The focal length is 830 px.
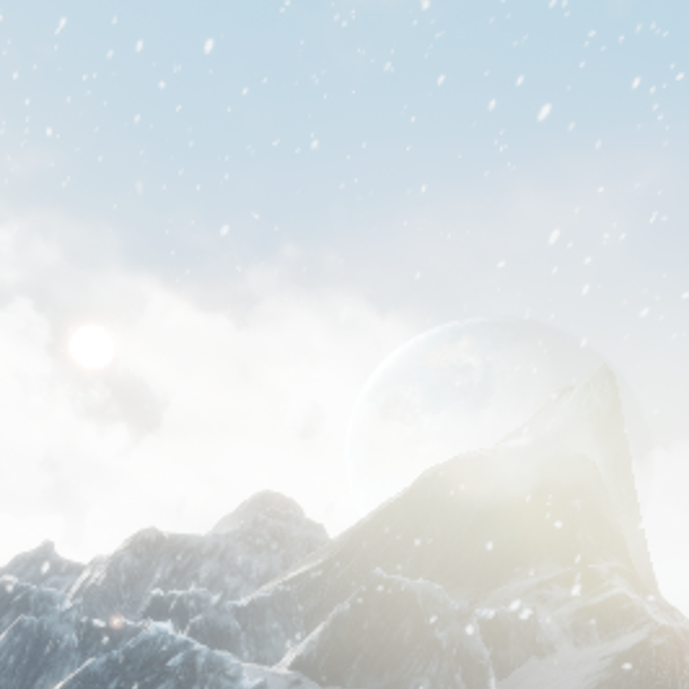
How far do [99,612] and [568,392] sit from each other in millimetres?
46487

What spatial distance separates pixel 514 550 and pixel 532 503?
4479mm

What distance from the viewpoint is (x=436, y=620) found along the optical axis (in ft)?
85.1

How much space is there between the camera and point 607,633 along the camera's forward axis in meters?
28.8

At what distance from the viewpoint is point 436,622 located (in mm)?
25843

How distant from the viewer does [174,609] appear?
122 ft

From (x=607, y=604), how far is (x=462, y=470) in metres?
18.5

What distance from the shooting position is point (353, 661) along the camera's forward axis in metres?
24.8

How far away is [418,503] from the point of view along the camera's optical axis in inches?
1822

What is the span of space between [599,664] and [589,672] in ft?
1.83

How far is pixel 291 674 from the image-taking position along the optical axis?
78.6 ft

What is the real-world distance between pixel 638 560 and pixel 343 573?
18.5 metres

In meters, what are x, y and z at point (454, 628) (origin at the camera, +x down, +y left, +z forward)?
(9.46, -3.61, 25.56)

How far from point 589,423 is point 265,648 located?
1059 inches

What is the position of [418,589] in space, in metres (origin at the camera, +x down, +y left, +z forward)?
(8.48, -2.52, 26.60)

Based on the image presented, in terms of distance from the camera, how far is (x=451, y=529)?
4420 centimetres

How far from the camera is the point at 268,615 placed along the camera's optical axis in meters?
38.5

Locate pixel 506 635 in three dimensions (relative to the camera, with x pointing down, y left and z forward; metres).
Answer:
(10.39, -5.64, 27.23)
